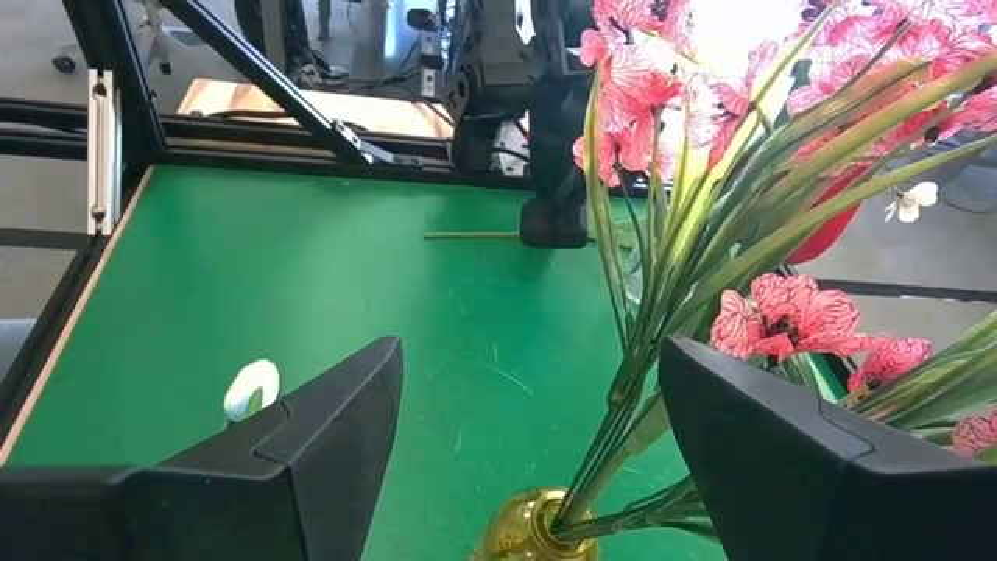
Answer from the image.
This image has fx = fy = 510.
distance from fingertips to the vase at x=517, y=539 (centimeters): 20
